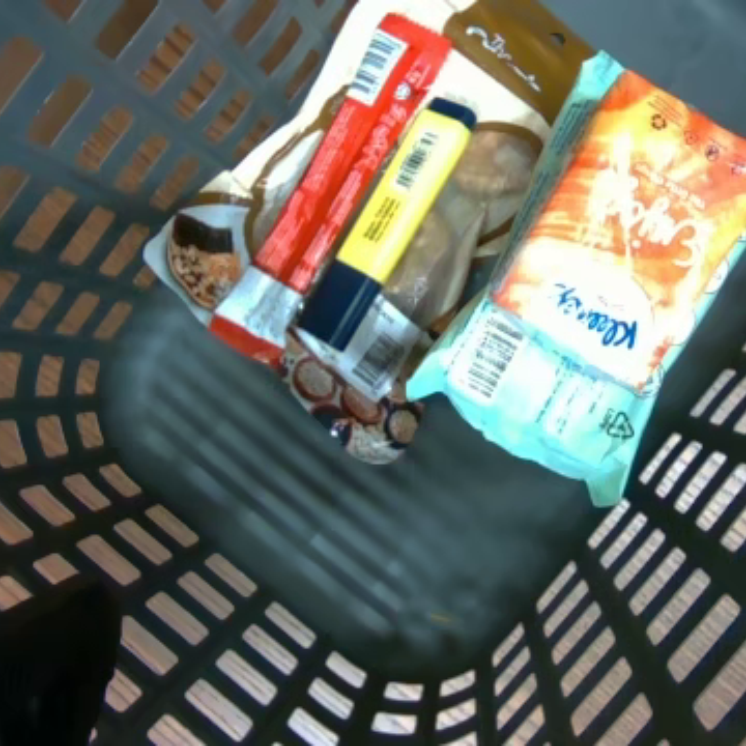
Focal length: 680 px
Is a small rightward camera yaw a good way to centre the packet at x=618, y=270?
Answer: yes
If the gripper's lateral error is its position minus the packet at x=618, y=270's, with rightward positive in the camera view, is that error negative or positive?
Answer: negative
